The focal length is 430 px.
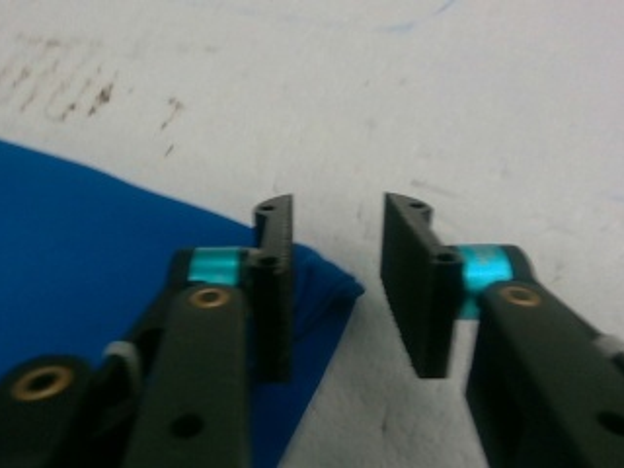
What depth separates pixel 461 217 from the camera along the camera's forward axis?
124 mm

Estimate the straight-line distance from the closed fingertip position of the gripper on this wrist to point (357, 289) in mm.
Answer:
12

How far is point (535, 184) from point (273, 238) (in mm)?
86

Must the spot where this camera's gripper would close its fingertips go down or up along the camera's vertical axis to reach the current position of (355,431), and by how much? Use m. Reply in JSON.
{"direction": "down", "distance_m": 0.041}

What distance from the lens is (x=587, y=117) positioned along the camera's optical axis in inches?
5.30

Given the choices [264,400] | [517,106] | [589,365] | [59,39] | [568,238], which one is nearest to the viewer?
[589,365]

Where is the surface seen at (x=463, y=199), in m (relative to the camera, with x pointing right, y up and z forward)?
(0.044, 0.010, 0.126)

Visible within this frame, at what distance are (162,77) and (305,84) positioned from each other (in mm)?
58

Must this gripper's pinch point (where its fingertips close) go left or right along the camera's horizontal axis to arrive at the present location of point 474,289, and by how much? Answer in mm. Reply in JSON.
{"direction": "right", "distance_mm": 25}

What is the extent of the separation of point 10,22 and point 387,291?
0.22 meters

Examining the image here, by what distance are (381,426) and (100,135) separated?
0.14 m

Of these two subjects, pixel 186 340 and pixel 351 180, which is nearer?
pixel 186 340

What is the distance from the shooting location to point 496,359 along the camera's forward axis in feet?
0.21

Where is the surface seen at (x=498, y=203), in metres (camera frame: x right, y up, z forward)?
(0.054, 0.009, 0.124)

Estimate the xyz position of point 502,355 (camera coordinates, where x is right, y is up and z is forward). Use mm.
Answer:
(28, -18, 63)

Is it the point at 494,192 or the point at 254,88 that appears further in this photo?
the point at 254,88

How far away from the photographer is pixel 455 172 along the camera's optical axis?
13.1cm

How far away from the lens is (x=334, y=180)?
0.13 meters

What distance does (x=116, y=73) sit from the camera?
169 millimetres

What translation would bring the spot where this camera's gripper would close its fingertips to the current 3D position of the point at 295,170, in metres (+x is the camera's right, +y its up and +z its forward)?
(-0.010, 0.027, 0.025)

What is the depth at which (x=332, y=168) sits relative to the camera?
13.6 cm

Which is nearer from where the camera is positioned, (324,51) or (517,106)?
(517,106)

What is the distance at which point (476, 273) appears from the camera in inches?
3.04

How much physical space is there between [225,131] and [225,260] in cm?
8.0

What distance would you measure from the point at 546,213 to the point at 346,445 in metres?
0.08

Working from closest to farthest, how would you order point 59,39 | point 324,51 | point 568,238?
1. point 568,238
2. point 324,51
3. point 59,39

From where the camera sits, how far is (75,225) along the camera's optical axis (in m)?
0.13
